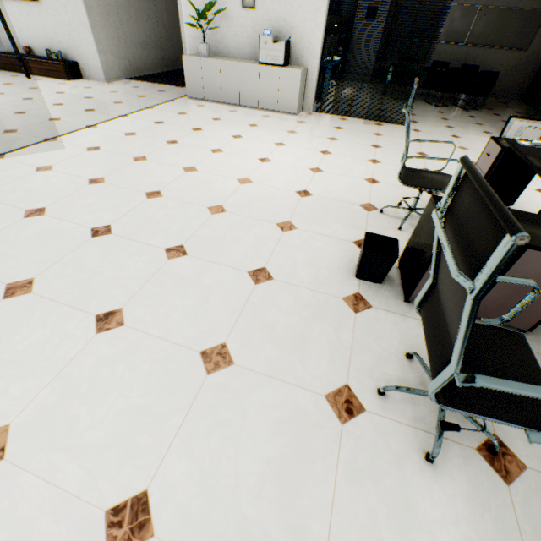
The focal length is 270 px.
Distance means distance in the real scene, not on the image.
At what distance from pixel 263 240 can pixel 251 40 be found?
5.49 metres

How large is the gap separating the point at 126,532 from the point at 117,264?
1634mm

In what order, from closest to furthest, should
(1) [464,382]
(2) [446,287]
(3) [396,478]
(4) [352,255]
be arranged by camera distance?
(1) [464,382]
(2) [446,287]
(3) [396,478]
(4) [352,255]

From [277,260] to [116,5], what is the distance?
8.81 m

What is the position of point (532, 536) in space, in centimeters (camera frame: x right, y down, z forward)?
(107, 108, 110)

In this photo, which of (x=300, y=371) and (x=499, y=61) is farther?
(x=499, y=61)

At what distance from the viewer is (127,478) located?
1.15m

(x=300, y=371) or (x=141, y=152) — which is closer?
(x=300, y=371)

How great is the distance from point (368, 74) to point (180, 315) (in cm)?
1158

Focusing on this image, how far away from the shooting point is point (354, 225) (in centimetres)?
275

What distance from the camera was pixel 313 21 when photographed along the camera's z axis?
5.12m

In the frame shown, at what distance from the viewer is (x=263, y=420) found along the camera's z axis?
53.3 inches

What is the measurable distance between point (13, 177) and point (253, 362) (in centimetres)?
347

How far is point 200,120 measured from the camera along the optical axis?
200 inches

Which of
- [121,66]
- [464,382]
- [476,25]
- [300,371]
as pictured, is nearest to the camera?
[464,382]

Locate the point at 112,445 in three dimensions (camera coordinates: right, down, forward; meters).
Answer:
(-0.72, 0.80, 1.24)

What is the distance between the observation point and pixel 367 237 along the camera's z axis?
84.8 inches

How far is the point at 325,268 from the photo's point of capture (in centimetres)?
223

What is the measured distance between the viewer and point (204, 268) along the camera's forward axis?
2.14 m

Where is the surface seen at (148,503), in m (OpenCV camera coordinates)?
(-0.50, 0.95, 1.10)

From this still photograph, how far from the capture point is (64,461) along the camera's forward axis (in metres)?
1.18

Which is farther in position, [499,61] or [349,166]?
[499,61]

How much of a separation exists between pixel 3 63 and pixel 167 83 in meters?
4.21
